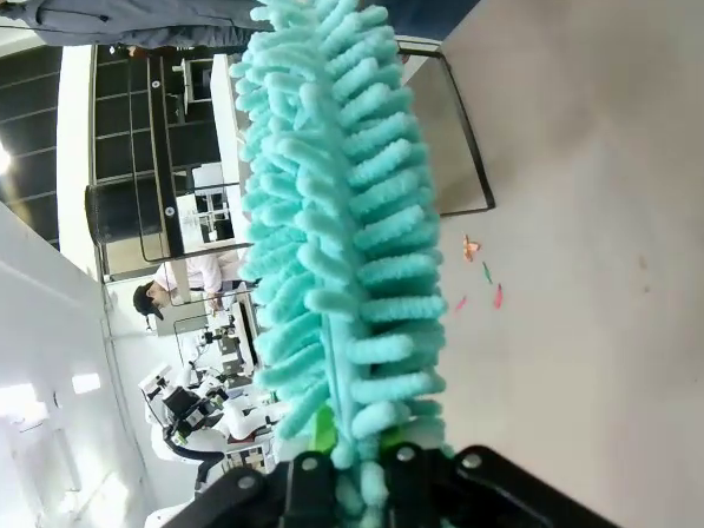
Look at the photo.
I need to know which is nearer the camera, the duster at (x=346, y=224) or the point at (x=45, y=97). the duster at (x=346, y=224)
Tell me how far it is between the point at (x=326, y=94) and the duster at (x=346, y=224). approx. 0.043 m
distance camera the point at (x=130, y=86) approx. 5.493 m
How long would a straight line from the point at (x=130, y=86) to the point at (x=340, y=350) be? approx. 6.942 m
